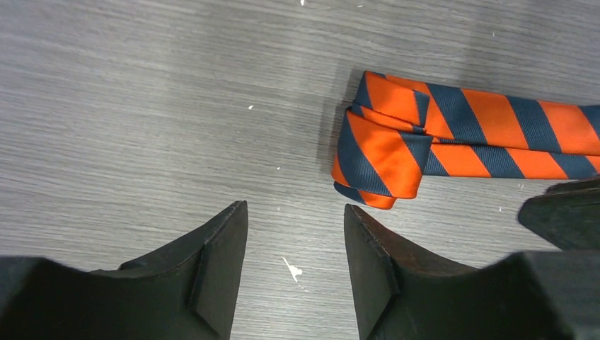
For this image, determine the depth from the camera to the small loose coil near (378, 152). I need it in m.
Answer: Depth: 0.179 metres.
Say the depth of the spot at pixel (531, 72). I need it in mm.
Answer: Roughly 210 millimetres from the viewpoint.
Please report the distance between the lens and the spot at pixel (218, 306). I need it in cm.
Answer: Its depth is about 9.6 centimetres.
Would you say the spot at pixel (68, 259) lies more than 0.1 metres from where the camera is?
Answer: yep
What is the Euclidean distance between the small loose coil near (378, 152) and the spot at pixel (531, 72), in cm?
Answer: That's roughly 13.2 centimetres.
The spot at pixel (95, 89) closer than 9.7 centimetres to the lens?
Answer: nope
